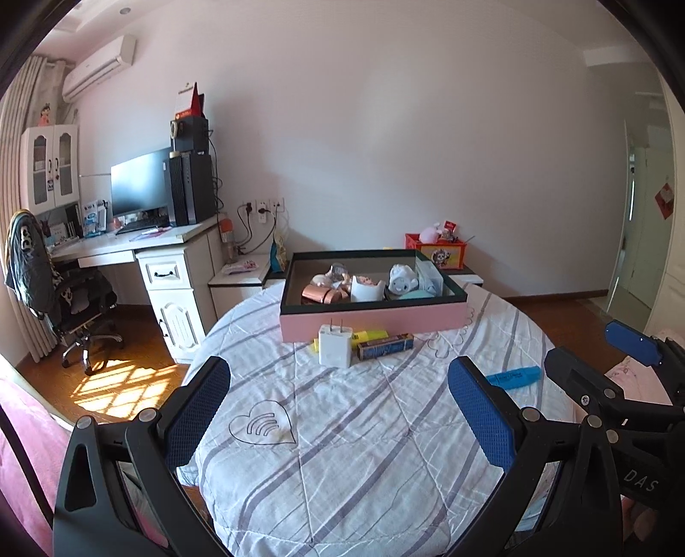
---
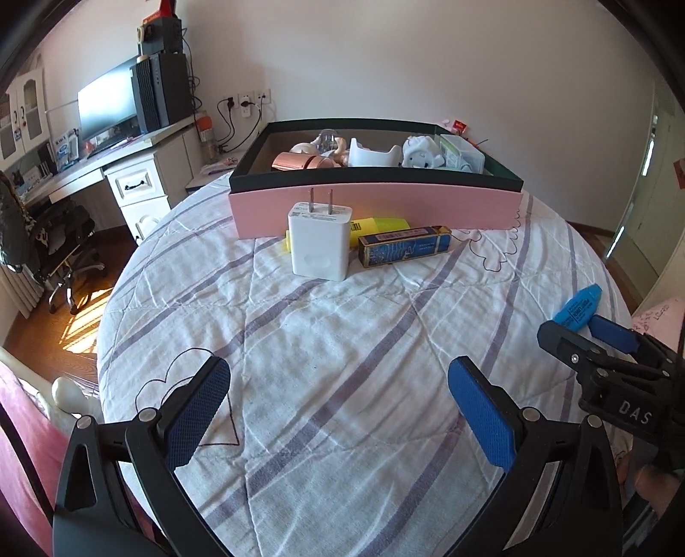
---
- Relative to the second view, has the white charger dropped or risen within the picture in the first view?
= dropped
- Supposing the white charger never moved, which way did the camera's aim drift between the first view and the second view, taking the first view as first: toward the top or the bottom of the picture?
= the bottom
